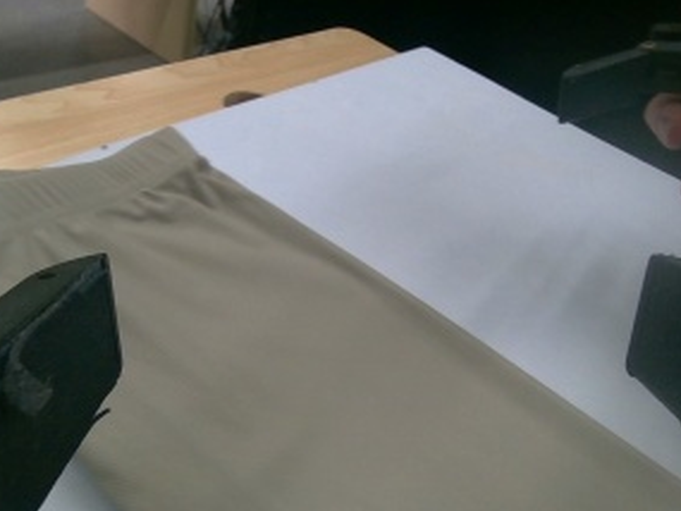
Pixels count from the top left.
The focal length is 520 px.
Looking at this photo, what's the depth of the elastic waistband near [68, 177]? 240 mm
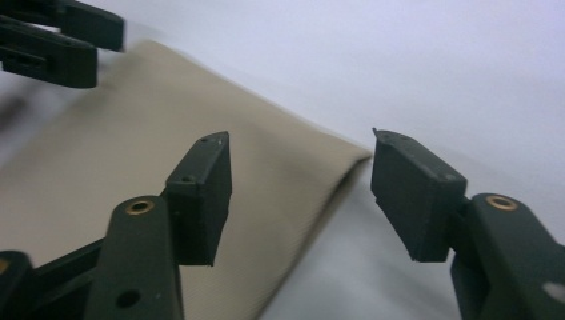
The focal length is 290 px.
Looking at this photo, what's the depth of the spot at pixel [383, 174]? 94 mm
